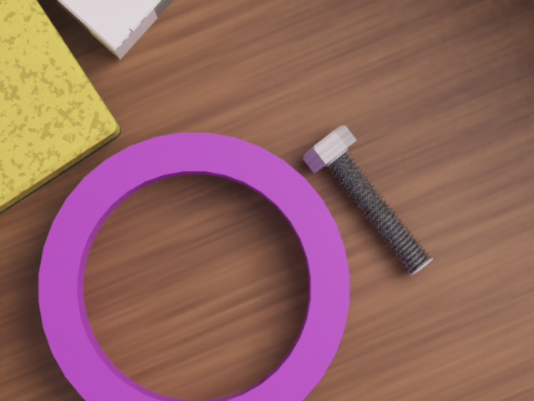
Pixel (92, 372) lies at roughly 65.5 centimetres from the camera.
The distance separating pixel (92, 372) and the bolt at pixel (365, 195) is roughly 10.7 centimetres.
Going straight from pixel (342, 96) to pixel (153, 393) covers 11.8 centimetres.
